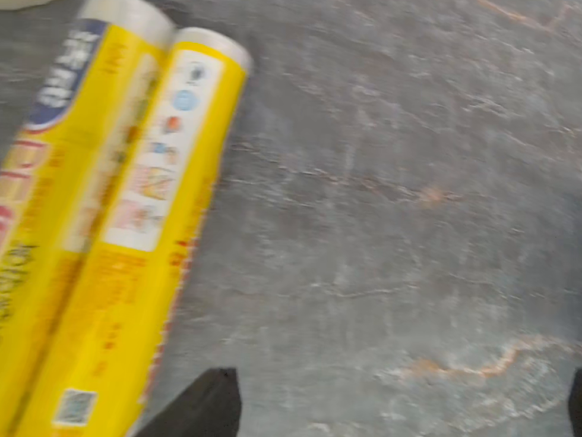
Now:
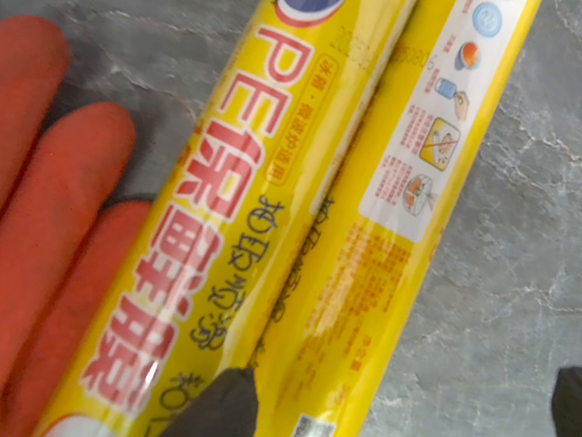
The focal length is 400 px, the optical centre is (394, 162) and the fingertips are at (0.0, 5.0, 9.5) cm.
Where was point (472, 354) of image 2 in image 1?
[272, 347]
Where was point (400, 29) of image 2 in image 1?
[130, 119]
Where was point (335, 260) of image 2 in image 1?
[89, 277]
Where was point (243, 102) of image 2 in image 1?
out of view
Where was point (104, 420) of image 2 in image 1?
out of view
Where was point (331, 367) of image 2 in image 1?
[86, 350]
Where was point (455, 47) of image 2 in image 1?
[162, 121]
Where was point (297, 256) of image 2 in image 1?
[67, 282]
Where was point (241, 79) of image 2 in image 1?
out of view
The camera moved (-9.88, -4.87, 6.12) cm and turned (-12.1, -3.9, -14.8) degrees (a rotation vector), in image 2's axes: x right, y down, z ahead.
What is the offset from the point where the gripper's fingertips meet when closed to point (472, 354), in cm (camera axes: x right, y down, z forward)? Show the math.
In image 1: (272, 347)
Lens distortion: small
Without the rotation = (272, 347) rotated by (12.1, 3.9, 14.8) degrees = (278, 221)
Shift in x = 278 - 472 = -194 px
Pixels from centre = 278 - 394 = -116 px
Depth = (focal length * move right - pixels from centre * move ahead) / shift = (400 * (-9.88) - (-116) * 6.12) / (-194) = (-3952 - (-709.92)) / (-194) = -3242.08 / (-194) = 16.7 cm
Right of the camera: about 3.2 cm
Down from the camera: about 7.5 cm
From the fingertips = (right, down, depth) - fingertips = (3.2, 7.5, 16.7) - (0.0, 5.0, 9.5) = (3.2, 2.5, 7.2) cm
Between the fingers? no
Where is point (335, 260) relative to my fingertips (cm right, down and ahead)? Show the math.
In image 1: (89, 277)
Lens distortion: small
Without the rotation = (89, 277) rotated by (12.1, 3.9, 14.8) degrees = (127, 115)
Shift in x = 127 - 335 = -208 px
Pixels from centre = 127 - 394 = -267 px
Depth = (focal length * move right - pixels from centre * move ahead) / shift = (400 * (-9.88) - (-267) * 6.12) / (-208) = (-3952 - (-1634.04)) / (-208) = -2317.96 / (-208) = 11.1 cm
Right of the camera: about -1.7 cm
Down from the camera: about 2.6 cm
From the fingertips = (right, down, depth) - fingertips = (-1.7, 2.6, 11.1) - (0.0, 5.0, 9.5) = (-1.7, -2.4, 1.6) cm
Between the fingers? no
